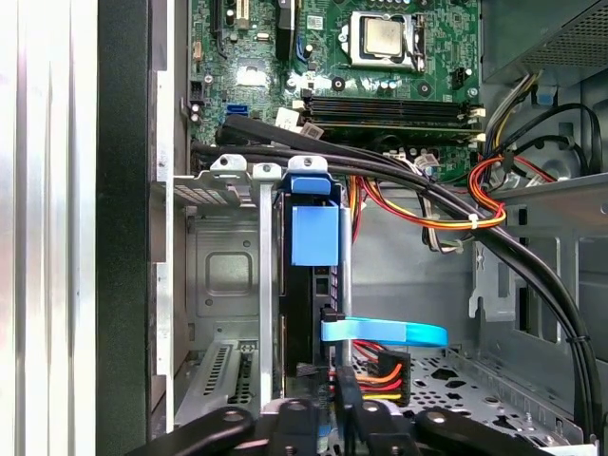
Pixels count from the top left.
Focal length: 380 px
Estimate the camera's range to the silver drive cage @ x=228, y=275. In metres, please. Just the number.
0.313
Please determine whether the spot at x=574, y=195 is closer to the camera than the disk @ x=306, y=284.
No.
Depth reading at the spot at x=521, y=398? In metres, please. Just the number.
0.228
